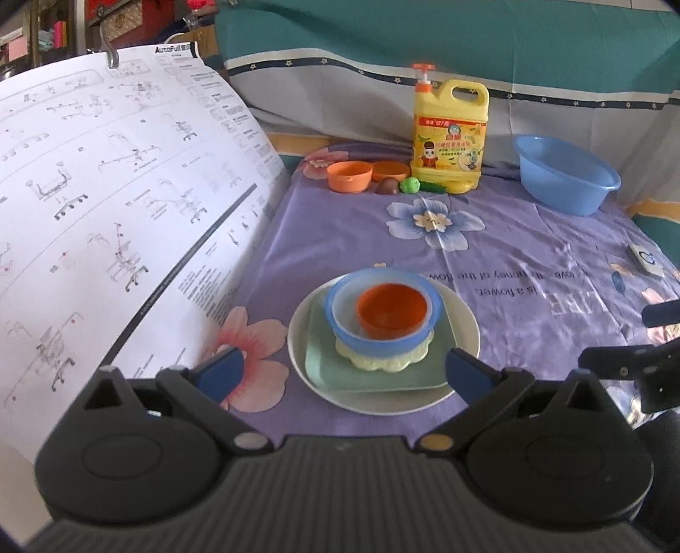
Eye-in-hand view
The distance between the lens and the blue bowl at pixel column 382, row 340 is 26.7 cm.
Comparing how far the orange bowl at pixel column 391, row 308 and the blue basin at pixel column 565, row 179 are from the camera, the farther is the blue basin.
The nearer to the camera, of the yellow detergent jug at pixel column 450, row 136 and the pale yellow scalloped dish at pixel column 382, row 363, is the pale yellow scalloped dish.
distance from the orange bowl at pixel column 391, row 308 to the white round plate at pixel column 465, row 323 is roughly 7.9 cm
